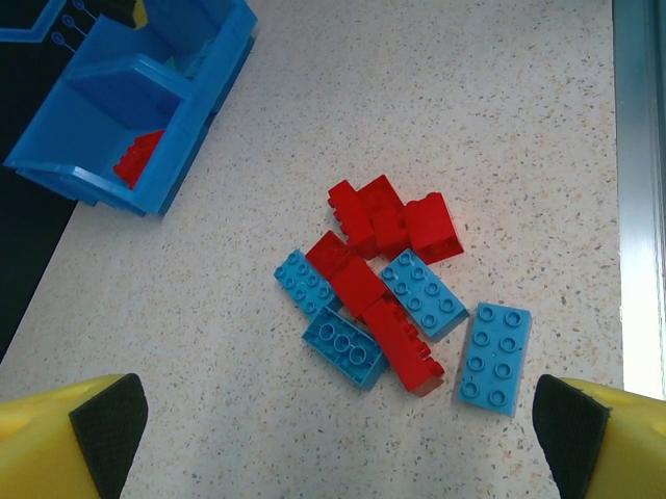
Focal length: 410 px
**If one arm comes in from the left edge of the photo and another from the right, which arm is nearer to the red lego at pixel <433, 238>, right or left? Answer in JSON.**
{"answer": "right"}

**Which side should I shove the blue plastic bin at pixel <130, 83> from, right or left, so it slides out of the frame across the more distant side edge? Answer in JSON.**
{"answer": "left"}

